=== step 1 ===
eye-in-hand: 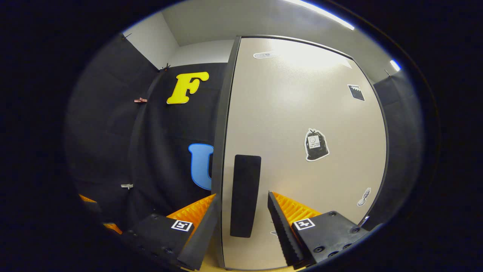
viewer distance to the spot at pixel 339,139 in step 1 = 5.5 inches
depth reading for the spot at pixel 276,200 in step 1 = 4.3 inches
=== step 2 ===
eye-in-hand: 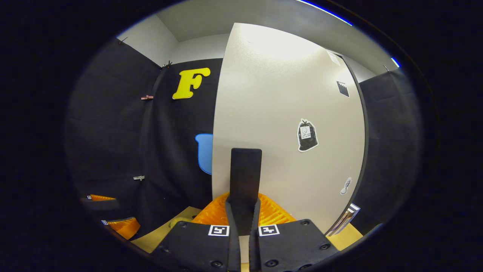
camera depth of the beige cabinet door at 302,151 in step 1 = 5.8 inches
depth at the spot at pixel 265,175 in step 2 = 5.3 inches
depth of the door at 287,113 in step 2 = 5.6 inches
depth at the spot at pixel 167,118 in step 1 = 28.2 inches
